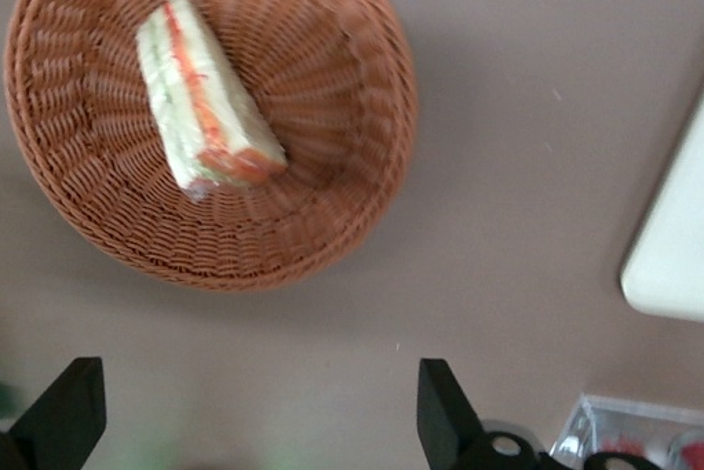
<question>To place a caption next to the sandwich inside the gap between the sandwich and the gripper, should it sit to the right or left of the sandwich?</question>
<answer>right</answer>
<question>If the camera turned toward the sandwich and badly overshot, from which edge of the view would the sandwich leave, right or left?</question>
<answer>right</answer>
